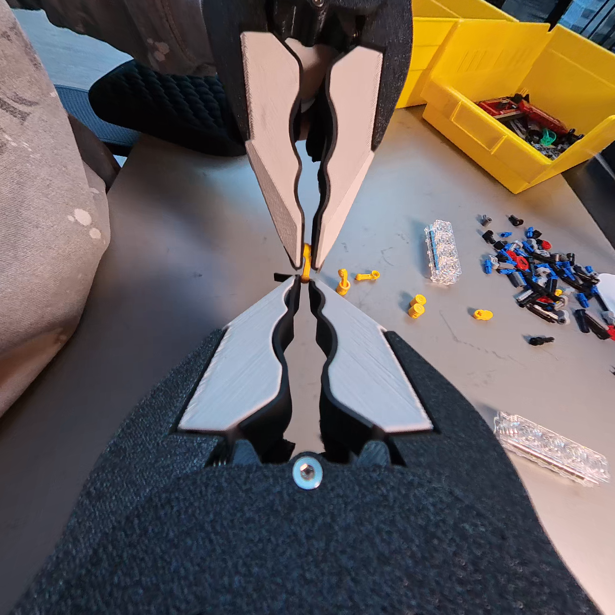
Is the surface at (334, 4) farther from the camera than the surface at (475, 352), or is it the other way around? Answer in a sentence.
As for the surface at (334, 4) and the surface at (475, 352), the farther away is the surface at (475, 352).
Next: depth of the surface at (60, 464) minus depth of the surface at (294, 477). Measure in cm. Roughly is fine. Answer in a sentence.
The extra depth of the surface at (60, 464) over the surface at (294, 477) is 8 centimeters.
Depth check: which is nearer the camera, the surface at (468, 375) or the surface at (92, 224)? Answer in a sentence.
The surface at (468, 375) and the surface at (92, 224) differ in depth, and the closer of them is the surface at (92, 224).
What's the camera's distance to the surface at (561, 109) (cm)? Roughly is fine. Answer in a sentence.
The depth of the surface at (561, 109) is 45 centimeters.
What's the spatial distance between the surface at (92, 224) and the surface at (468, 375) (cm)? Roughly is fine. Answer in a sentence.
Between the surface at (92, 224) and the surface at (468, 375), the distance is 29 centimeters.
